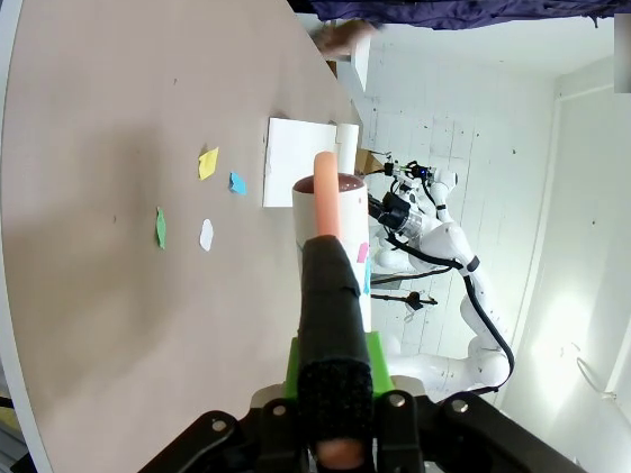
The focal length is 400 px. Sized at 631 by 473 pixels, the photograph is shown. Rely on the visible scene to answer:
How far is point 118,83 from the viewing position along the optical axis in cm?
18.0

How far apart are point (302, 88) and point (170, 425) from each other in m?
0.474

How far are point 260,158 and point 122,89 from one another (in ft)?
0.822

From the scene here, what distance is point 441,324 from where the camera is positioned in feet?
13.009

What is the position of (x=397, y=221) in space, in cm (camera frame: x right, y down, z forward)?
(21.5, -3.9, 104.8)

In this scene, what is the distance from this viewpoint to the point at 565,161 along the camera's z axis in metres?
3.420

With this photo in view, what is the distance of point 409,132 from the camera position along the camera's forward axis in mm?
4039

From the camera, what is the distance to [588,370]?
97.25 inches

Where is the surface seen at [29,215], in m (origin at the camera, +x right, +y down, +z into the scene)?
(-0.115, -0.010, 0.135)

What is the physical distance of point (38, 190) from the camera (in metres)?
0.139

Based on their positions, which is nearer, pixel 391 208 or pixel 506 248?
pixel 391 208

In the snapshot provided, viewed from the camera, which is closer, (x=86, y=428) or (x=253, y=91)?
(x=86, y=428)

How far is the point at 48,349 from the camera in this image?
0.150 meters

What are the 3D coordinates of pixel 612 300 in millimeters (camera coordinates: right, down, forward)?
(2132, 439, 2350)

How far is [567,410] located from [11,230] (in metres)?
3.566

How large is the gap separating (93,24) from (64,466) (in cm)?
21.3

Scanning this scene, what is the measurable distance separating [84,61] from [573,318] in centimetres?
363.0

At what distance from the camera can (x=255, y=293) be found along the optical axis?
1.567 ft

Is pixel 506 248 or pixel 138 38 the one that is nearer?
pixel 138 38

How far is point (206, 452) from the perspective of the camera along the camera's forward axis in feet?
0.284

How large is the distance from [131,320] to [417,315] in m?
4.019

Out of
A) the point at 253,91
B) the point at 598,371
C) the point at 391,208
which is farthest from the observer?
the point at 598,371

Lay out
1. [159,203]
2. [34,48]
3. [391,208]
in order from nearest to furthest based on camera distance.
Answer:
1. [34,48]
2. [159,203]
3. [391,208]
